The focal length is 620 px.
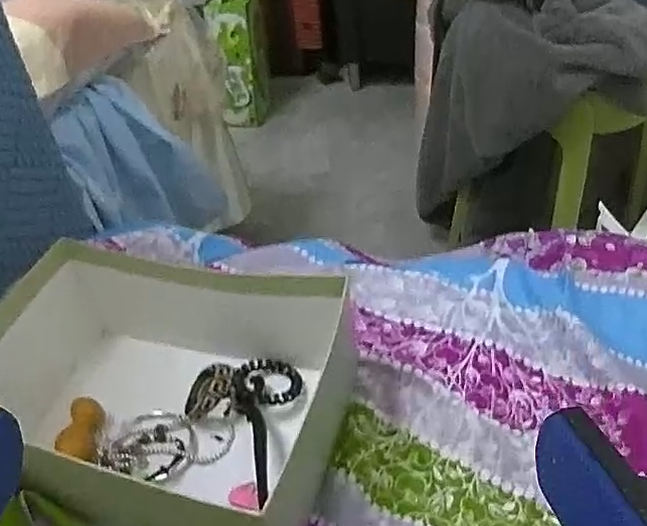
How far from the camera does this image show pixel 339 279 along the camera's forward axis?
40.9cm

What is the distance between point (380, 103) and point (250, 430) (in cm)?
140.3

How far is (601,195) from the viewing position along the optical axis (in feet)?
2.967

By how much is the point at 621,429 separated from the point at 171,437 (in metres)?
0.340

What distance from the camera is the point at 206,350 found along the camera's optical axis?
20.00 inches

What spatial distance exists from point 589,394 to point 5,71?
1.813 feet

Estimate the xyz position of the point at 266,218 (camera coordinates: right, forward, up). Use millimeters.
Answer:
(-125, 1347, 97)

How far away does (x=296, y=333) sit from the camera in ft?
1.496

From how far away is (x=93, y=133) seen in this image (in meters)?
0.639

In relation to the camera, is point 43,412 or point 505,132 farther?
point 505,132

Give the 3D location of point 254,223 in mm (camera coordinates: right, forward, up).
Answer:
(-150, 1334, 85)

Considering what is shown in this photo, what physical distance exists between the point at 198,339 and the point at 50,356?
0.125 meters

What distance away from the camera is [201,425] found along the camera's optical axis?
1.502ft

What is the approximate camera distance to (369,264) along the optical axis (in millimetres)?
579

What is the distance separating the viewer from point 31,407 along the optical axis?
446 millimetres

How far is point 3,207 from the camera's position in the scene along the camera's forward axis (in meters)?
0.474

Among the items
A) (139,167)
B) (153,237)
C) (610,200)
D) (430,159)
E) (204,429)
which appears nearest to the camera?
(204,429)

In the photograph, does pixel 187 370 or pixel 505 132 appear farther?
pixel 505 132

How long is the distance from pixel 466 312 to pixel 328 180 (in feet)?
3.167

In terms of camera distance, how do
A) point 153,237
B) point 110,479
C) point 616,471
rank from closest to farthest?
point 616,471 → point 110,479 → point 153,237

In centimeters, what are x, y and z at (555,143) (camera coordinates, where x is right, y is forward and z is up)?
(33.7, 83.6, 16.8)

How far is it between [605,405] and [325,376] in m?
0.236
